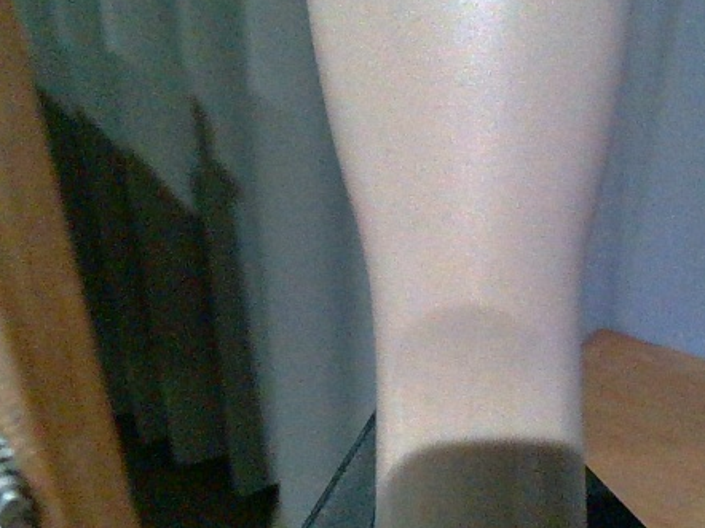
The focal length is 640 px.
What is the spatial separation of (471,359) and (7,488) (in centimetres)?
55.7

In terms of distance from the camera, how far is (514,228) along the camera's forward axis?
0.07m

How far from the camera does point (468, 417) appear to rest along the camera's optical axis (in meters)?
0.07

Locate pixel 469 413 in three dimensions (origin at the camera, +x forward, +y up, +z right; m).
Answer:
(0.067, -0.016, 0.013)

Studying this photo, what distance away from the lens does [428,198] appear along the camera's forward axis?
0.07 metres

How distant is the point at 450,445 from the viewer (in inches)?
2.63

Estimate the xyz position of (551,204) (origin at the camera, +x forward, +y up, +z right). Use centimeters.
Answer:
(7.1, 0.7, 2.3)

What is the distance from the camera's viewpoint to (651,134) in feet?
1.98

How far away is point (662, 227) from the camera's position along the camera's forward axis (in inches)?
24.60

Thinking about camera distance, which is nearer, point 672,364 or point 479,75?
point 479,75

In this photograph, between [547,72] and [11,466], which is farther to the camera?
[11,466]

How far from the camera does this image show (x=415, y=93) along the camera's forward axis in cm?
7.3

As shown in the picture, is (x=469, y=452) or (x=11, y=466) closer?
(x=469, y=452)

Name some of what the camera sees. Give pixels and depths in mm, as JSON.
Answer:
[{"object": "pale handle", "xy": [469, 131], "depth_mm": 70}]

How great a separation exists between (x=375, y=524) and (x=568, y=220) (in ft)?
0.14

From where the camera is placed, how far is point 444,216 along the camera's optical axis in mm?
70

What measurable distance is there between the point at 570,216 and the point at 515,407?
0.075 feet

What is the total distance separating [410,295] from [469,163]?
16mm
